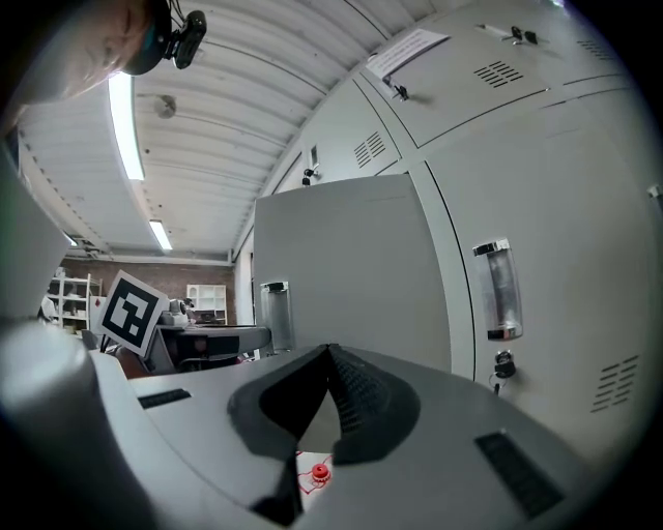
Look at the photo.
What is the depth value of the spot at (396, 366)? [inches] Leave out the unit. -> 2.9
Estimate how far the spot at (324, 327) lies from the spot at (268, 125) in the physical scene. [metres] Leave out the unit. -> 1.899
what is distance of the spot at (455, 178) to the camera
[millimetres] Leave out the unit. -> 159
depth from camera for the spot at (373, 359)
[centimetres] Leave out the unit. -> 8.6
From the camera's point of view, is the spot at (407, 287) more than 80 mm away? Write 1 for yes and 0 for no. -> 1
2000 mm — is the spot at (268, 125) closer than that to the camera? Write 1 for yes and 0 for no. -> 1
